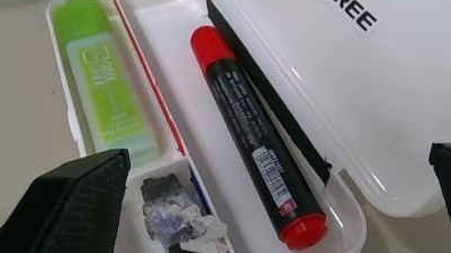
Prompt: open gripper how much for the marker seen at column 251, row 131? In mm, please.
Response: 18 millimetres

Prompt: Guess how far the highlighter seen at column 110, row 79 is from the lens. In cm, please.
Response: 21.6 centimetres

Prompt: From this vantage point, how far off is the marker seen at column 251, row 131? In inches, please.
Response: 7.5 inches

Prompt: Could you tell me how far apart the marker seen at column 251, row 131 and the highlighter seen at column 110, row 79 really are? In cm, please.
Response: 7.6 centimetres

